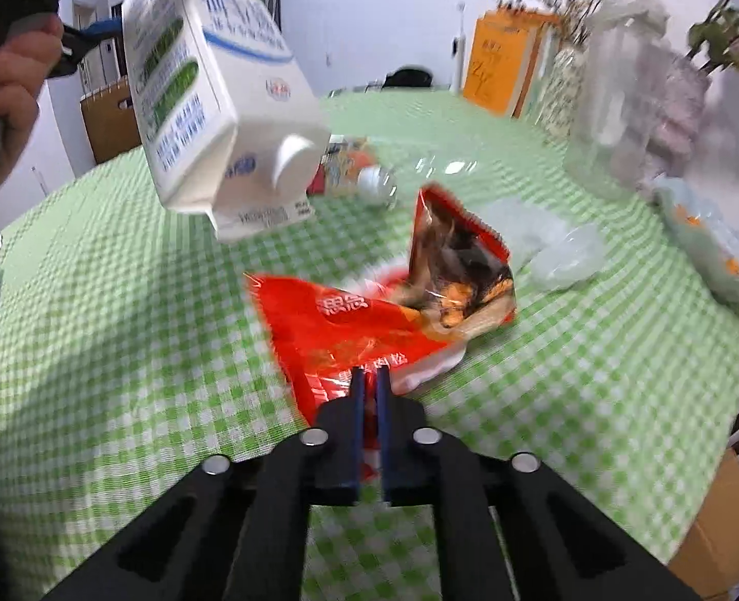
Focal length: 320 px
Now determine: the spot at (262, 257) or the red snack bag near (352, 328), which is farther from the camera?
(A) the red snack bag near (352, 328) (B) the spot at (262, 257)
(B) the spot at (262, 257)
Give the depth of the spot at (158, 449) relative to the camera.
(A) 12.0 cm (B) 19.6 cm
(A) 12.0 cm
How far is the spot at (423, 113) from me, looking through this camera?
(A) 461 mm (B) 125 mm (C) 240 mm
(A) 461 mm
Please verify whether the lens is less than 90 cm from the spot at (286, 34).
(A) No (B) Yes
(A) No
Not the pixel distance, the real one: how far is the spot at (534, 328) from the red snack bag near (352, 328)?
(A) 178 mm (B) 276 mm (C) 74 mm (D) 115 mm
(D) 115 mm
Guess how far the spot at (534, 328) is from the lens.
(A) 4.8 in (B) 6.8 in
(B) 6.8 in
